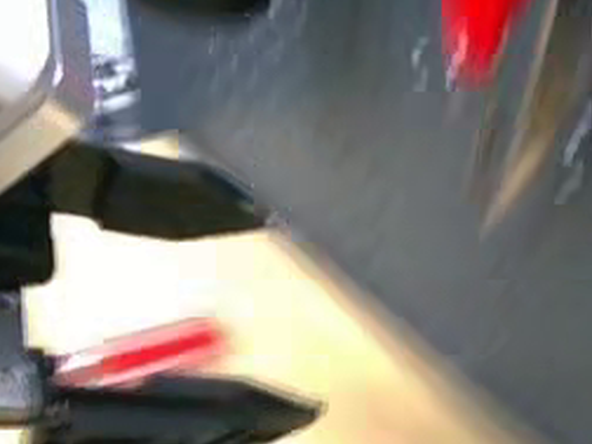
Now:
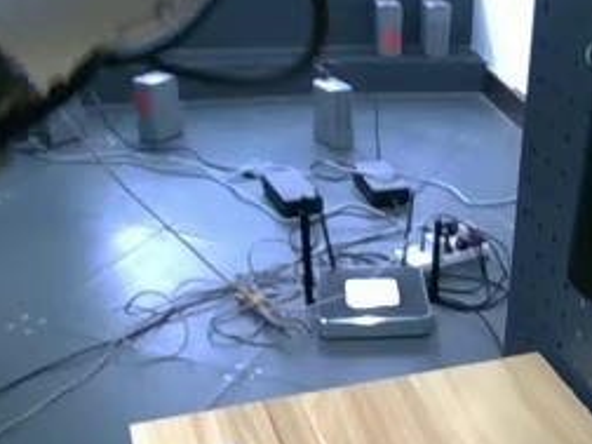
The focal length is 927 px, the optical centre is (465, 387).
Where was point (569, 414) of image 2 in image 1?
hidden
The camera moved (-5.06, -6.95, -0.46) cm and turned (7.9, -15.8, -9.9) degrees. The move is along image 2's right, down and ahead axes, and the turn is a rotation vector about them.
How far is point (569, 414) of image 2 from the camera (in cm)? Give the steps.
Match in image 1: hidden, so can't triangulate
Depth ~ 63.9 cm
